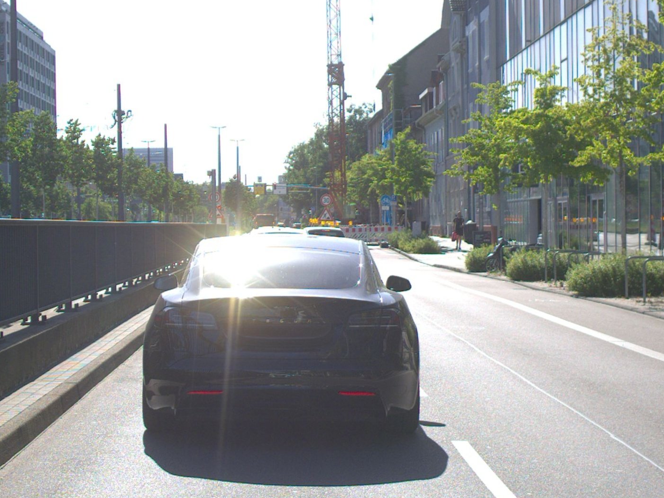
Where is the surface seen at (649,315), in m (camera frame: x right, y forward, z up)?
(5.40, 27.74, -1.12)

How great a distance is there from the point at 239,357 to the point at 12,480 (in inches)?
66.5

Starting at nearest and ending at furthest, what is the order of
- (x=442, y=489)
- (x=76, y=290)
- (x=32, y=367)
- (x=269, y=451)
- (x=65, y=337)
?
1. (x=442, y=489)
2. (x=269, y=451)
3. (x=32, y=367)
4. (x=65, y=337)
5. (x=76, y=290)

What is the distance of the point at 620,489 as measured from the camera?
31.6 feet

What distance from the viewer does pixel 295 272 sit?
10958 mm

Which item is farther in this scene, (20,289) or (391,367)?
(20,289)

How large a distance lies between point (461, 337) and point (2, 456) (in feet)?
40.7

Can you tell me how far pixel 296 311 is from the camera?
1047 cm

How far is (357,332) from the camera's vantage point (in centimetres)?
1052

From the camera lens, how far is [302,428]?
1082 cm

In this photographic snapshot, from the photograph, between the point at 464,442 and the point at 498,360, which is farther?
the point at 498,360

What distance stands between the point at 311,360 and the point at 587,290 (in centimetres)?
2661

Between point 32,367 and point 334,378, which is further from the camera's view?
point 32,367

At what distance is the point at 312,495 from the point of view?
30.4ft

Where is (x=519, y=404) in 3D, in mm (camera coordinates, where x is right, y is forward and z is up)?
(1602, 13957, -1322)

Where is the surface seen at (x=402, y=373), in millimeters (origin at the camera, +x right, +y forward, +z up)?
(463, 10606, -804)

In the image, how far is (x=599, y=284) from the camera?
114 feet

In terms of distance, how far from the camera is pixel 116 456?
10639 millimetres

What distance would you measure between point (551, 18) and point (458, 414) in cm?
5792

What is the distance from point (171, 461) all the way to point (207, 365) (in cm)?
66

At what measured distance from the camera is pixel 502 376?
16.5 m

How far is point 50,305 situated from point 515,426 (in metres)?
5.27

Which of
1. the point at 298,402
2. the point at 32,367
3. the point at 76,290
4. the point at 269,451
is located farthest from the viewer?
the point at 76,290
